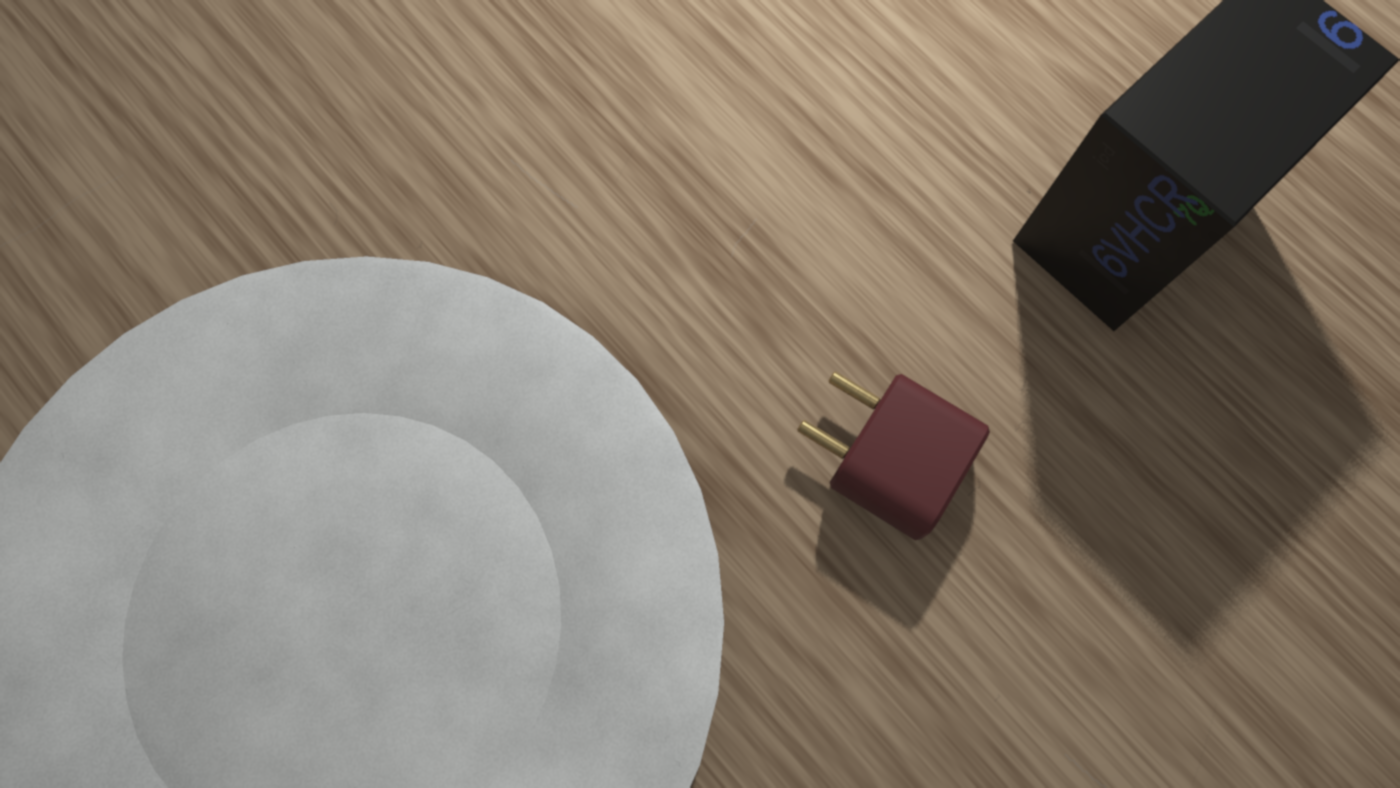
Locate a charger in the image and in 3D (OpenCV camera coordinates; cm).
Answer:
(903, 454), at (6.1, 1.8, 31.3)

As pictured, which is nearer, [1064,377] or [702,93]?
[1064,377]

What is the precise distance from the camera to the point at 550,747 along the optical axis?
30.6cm

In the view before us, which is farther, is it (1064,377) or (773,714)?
(1064,377)

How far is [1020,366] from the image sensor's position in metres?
0.35

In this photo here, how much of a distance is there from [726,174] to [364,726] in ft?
0.70

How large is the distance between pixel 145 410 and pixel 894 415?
233mm

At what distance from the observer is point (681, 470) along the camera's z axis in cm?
32.0

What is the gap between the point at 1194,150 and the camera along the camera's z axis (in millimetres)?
277

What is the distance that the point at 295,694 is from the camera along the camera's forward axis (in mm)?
312

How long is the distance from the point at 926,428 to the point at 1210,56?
0.13 metres

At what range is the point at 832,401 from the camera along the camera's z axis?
1.125 feet

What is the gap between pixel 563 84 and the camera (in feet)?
1.23

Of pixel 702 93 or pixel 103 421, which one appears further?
pixel 702 93

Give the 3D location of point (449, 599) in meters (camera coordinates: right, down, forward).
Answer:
(-0.077, 0.063, 0.320)

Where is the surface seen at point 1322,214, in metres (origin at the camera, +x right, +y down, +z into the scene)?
(0.215, -0.062, 0.363)

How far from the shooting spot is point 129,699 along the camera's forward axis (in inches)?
12.27

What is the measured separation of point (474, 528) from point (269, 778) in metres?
0.09
